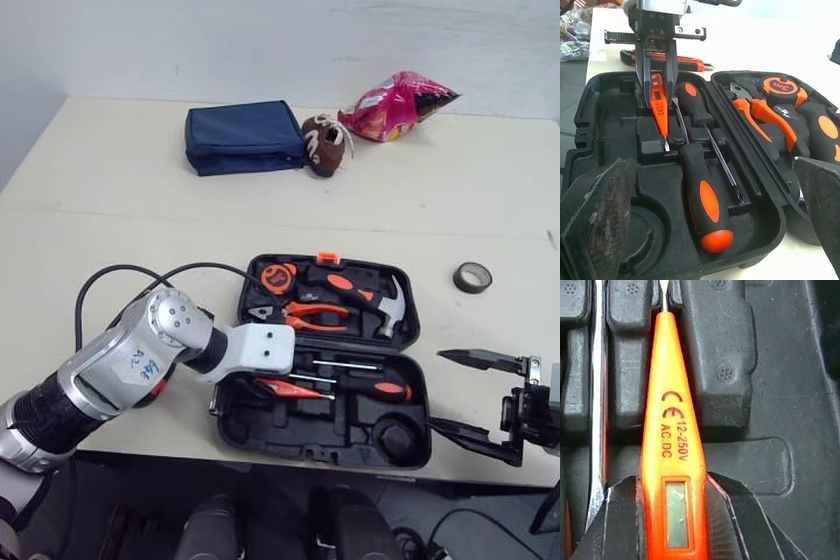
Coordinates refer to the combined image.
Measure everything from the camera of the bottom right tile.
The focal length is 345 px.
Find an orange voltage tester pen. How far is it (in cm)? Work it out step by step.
Location: (676, 434)
Opposite edges: (639, 475), (706, 472)
Apparent size = √((706 - 639)² + (475 - 472)²) = 67 px
Real size ≈ 1.8 cm
Depth = focal length · real size / apparent size = 345 · 1.8 / 67 = 9.3 cm
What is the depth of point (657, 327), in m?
0.107
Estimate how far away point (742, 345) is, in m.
0.105
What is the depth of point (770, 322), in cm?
12.4
